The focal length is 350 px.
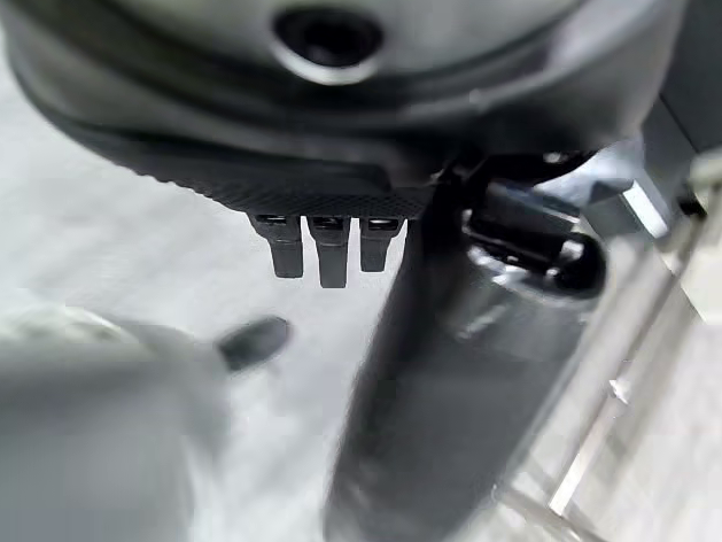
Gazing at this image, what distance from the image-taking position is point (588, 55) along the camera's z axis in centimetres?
4.3

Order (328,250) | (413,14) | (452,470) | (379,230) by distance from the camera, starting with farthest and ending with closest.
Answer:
(328,250) > (379,230) > (452,470) > (413,14)

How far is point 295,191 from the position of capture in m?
0.07

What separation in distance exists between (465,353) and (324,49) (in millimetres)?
53

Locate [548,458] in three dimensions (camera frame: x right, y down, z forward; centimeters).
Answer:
(39.6, 39.7, 70.5)

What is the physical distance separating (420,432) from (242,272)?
1.940ft

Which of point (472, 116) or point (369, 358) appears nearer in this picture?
point (472, 116)

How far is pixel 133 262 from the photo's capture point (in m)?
0.57

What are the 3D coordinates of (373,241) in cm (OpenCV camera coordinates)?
(0.5, -1.1, 13.4)

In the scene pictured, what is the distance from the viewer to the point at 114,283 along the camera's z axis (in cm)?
56.1

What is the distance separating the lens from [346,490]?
0.08 m

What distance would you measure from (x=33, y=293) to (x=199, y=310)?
0.22 meters

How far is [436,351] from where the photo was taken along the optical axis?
0.213ft

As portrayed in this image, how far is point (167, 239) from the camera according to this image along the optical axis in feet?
1.96

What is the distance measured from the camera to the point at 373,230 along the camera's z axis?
12.3 cm

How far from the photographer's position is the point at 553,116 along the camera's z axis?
0.163ft

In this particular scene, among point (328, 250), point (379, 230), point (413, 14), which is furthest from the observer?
point (328, 250)

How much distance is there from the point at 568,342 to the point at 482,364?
1.5 centimetres

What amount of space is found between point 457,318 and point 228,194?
54 millimetres

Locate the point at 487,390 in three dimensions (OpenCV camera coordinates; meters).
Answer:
(0.024, 0.023, 0.064)

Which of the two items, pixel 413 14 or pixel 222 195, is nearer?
pixel 413 14

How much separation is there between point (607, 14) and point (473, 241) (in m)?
0.03

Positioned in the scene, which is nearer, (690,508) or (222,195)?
(222,195)
